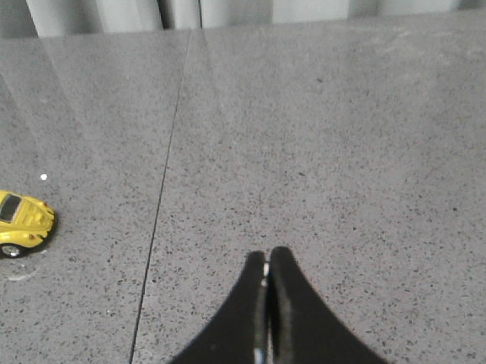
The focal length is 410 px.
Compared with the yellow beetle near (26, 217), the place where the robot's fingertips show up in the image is lower.
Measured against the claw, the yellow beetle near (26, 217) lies left.
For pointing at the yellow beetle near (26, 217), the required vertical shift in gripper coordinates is down.
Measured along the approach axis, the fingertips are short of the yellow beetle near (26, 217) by 0.176 m.
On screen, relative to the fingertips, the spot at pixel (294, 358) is lower.
